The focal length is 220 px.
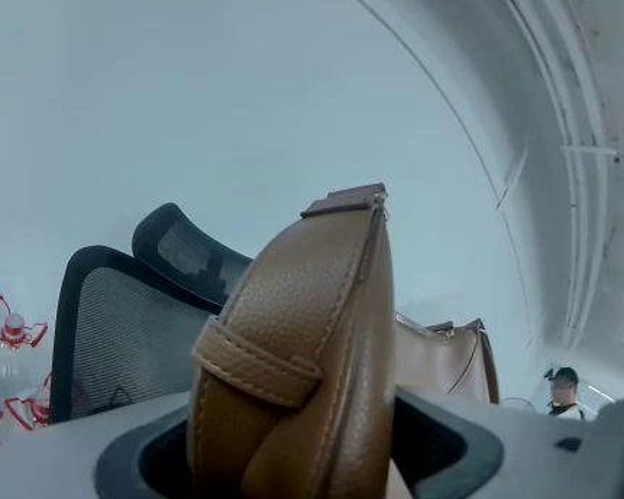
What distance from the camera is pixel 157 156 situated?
551mm

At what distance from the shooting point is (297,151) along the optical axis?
70.8cm

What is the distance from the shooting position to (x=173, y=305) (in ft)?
1.405

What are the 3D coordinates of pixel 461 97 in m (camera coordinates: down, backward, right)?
(-0.841, -0.958, 0.799)

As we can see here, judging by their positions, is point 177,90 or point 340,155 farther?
point 340,155

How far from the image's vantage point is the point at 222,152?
623mm

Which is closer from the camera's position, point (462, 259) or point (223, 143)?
point (223, 143)

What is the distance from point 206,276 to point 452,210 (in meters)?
1.132

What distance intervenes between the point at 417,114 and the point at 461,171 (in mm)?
383

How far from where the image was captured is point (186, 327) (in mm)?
436

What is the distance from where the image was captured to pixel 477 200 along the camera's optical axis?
1091 millimetres

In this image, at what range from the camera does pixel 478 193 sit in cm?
108.8

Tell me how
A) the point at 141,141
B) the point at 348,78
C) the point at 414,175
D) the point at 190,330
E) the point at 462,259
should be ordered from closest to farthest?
the point at 190,330 < the point at 141,141 < the point at 348,78 < the point at 414,175 < the point at 462,259

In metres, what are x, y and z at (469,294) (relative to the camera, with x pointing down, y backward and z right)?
(0.257, -1.195, 0.993)

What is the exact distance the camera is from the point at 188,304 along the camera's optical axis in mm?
462

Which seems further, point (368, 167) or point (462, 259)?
point (462, 259)

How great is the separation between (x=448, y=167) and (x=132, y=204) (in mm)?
1292

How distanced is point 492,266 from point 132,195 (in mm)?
1928

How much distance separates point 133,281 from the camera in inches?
14.60

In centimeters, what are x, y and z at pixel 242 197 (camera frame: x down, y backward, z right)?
(-16.6, -66.4, -21.5)

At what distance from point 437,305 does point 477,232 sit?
1.993ft

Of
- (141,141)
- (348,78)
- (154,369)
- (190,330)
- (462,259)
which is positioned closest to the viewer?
(154,369)

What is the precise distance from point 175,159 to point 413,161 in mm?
894
